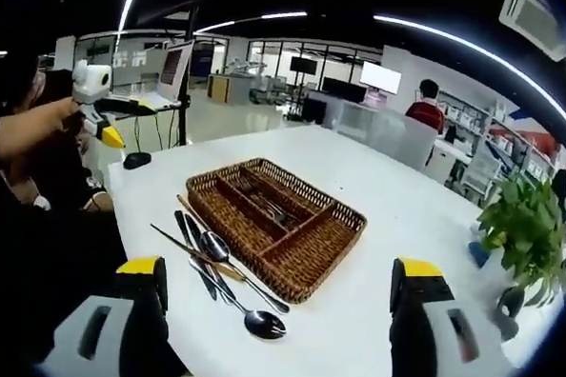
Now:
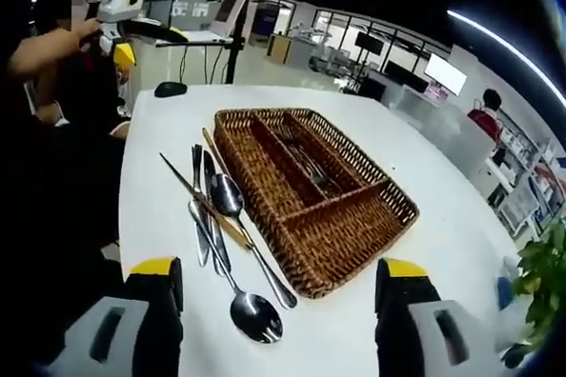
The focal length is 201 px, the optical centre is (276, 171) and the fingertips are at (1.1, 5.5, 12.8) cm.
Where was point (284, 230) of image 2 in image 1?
[264, 262]
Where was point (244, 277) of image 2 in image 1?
[246, 300]
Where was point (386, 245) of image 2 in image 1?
[343, 252]
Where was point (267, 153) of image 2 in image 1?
[234, 206]
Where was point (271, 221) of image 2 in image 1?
[253, 257]
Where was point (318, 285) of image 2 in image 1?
[298, 290]
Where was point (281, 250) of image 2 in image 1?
[266, 276]
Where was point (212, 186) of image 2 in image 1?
[203, 242]
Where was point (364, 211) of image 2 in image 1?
[322, 232]
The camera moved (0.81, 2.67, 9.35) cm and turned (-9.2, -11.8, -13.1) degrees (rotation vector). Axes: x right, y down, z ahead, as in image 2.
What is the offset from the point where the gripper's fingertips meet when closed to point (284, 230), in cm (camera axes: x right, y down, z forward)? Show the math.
Match in image 1: (264, 262)
Lens distortion: small
Without the rotation = (264, 262) rotated by (9.2, 11.8, 13.1) degrees = (289, 225)
Shift in x = 289 - 284 = 5 px, too small to triangulate
Depth ≈ 20.5 cm
Right of the camera ≈ 0.8 cm
Down from the camera ≈ 6.3 cm
From the fingertips = (right, down, depth) - fingertips = (0.8, 6.3, 20.5) - (1.1, 5.5, 12.8) = (-0.3, 0.8, 7.7) cm
Would the fingertips close on that exact spot? no
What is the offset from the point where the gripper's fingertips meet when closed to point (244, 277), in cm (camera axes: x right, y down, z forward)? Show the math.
Match in image 1: (246, 300)
Lens distortion: too large to triangulate
Depth ≈ 20.4 cm
Right of the camera ≈ -3.6 cm
Down from the camera ≈ 12.1 cm
From the fingertips = (right, down, depth) - fingertips = (-3.6, 12.1, 20.4) - (1.1, 5.5, 12.8) = (-4.7, 6.6, 7.6) cm
Would the fingertips close on that exact spot? no
